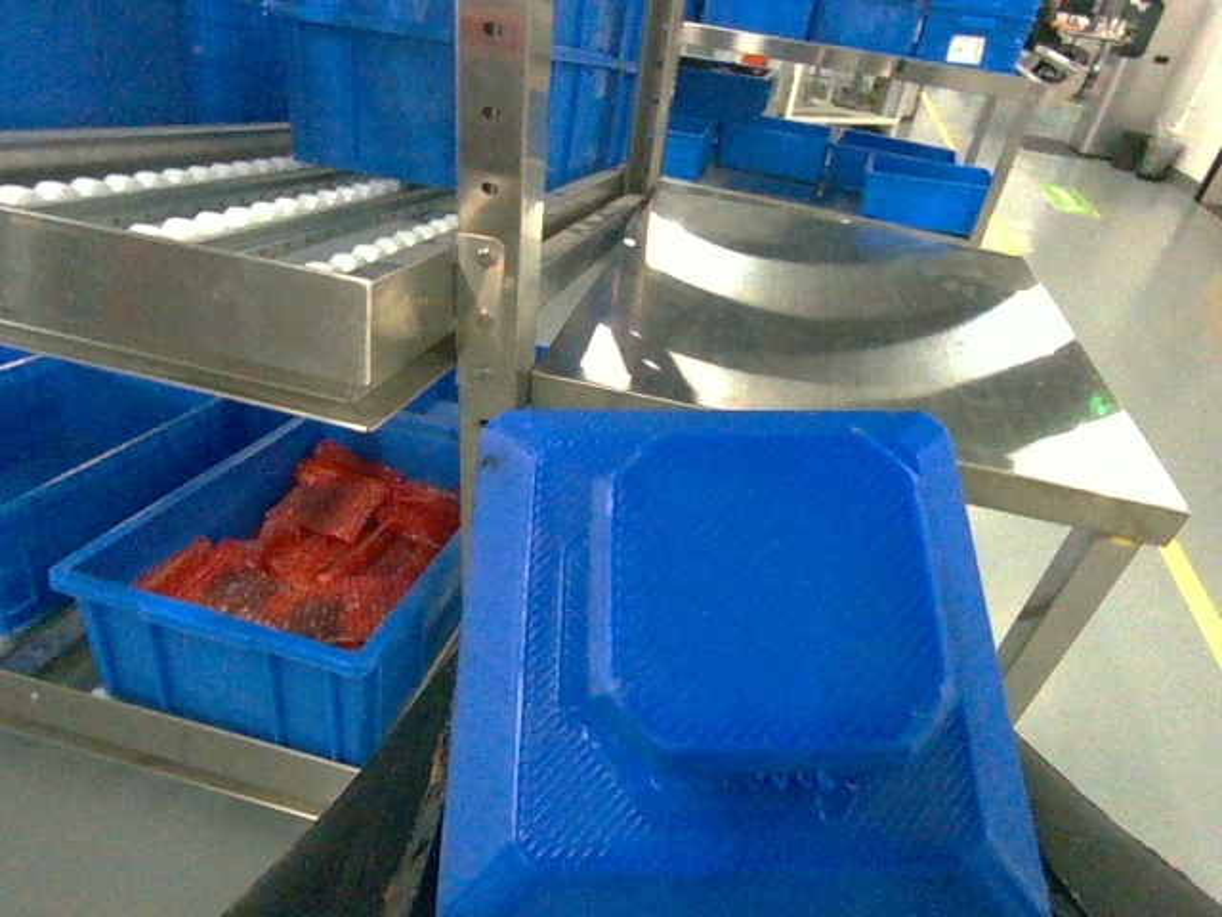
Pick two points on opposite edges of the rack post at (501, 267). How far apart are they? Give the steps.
Real span ≈ 6.7 cm
Endpoints: (457, 267), (541, 267)
Span in pixels = 541 − 457 = 84 px
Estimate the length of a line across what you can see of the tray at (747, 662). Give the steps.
Real span ≈ 4.5 cm
Endpoints: (459, 662), (997, 662)
Span in pixels = 997 − 459 = 538 px
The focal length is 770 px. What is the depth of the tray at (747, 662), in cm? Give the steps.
Depth = focal length × real span / span in pixels = 770 × 4.5 / 538 = 6.4 cm
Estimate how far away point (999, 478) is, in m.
0.632
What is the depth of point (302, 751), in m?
0.796
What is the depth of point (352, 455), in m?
1.143
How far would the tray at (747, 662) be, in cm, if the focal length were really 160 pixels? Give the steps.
Depth = focal length × real span / span in pixels = 160 × 4.5 / 538 = 1.3 cm
